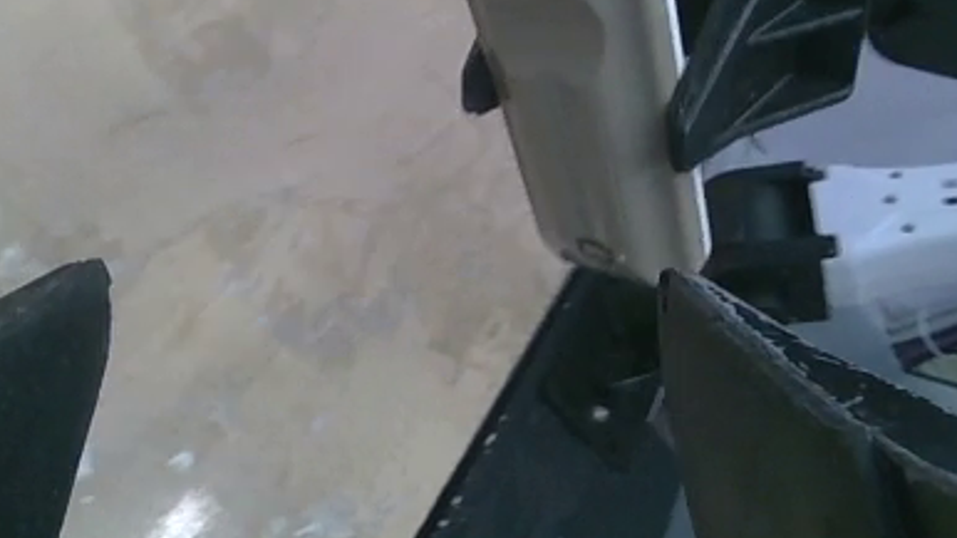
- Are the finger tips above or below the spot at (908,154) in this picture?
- In the picture, the finger tips are below the spot at (908,154).
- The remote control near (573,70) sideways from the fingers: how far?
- Close to 0.041 metres right.
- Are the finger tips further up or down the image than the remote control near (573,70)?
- In the image, the finger tips appear further down.
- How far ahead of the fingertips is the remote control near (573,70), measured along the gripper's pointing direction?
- Looks like 0.077 metres.
